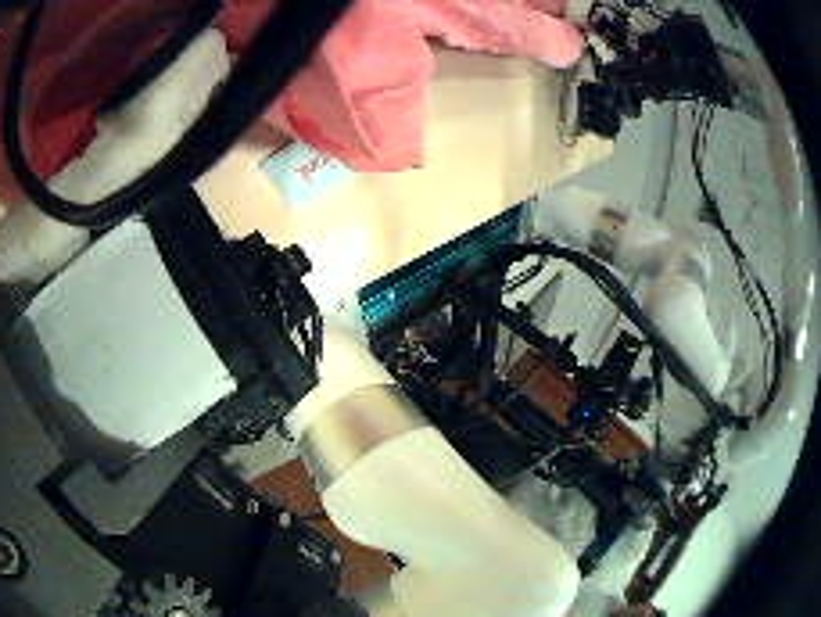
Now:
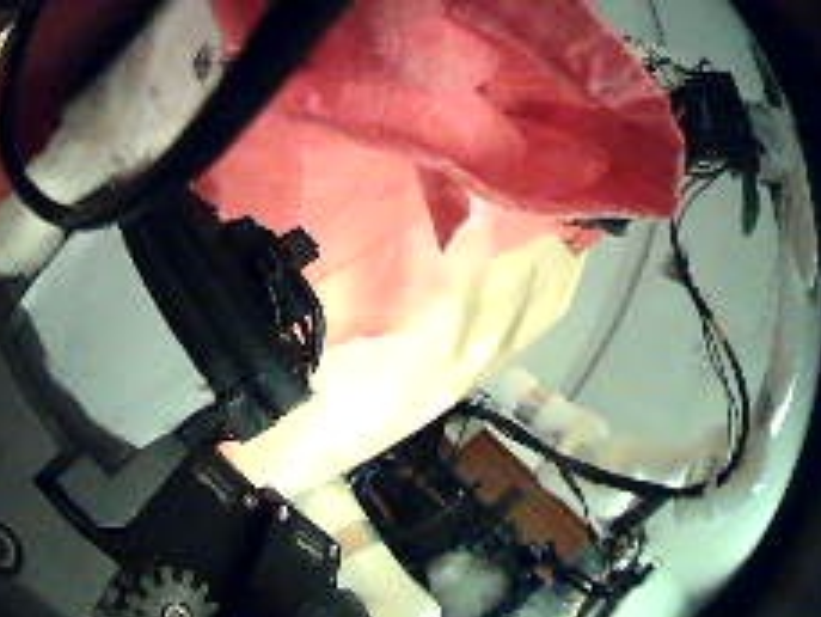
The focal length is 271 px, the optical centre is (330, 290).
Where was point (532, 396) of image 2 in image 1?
[606, 218]
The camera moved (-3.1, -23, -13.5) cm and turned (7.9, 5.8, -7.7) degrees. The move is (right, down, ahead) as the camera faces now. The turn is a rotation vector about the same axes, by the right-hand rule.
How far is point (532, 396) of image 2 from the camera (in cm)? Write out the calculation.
Same point in image 1: (606, 218)
Lens distortion: too large to triangulate
Depth by eye ≈ 44.4 cm
